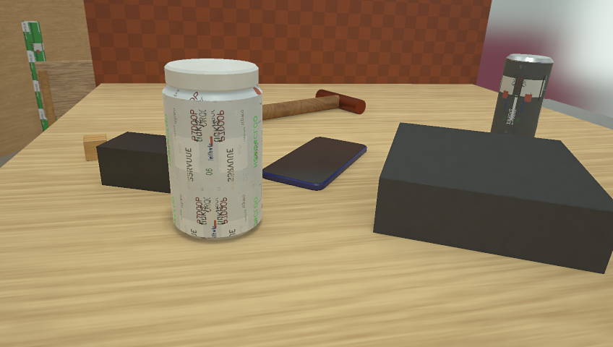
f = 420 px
Can you tell me which is farther away, the phone at (x=314, y=163) or the jar at (x=214, y=146)? Answer: phone
What's the distance to the point at (x=382, y=194) from the camera position, in cm? Digits only. Answer: 35.5
What's the straight distance from the can at (x=521, y=95) over to the jar at (x=214, y=146), in cm? Digits only. Answer: 39.5
How far is the cube at (x=92, y=144) from where the picture was taken, in cm? Digits only. Answer: 49.5
